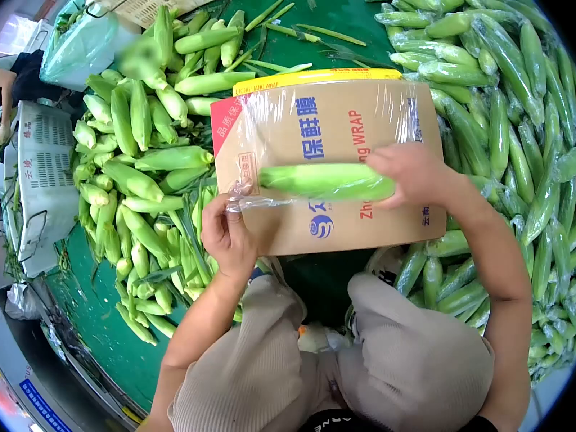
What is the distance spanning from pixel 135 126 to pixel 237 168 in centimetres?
34.5

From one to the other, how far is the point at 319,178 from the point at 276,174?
0.207 feet

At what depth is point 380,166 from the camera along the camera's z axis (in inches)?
11.26

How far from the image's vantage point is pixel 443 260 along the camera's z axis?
1.467ft

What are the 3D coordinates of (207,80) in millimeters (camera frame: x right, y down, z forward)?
(-202, -355, 472)

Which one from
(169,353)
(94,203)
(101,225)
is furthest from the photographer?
(101,225)

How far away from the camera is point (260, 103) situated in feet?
1.150

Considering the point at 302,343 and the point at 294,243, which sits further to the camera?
the point at 302,343

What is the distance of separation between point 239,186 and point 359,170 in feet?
0.551

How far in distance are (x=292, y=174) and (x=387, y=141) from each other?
18.4 cm

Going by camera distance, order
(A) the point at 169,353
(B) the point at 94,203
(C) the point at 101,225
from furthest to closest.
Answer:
(C) the point at 101,225 → (B) the point at 94,203 → (A) the point at 169,353

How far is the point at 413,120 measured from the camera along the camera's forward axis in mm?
325

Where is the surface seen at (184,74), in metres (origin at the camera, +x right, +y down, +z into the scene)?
(-0.285, -0.405, 0.483)

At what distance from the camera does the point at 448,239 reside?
392 millimetres

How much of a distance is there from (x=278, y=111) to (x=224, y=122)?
0.100 meters

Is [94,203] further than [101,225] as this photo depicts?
No

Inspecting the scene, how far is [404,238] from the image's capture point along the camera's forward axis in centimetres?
36.4

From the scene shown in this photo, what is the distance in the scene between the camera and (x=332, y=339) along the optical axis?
539 millimetres

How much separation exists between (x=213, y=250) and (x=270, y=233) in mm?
141

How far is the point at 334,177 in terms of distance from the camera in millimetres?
298

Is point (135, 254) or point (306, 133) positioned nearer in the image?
point (306, 133)

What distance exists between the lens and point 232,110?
35.9cm

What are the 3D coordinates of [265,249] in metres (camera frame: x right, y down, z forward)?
(-0.040, 0.060, 0.400)
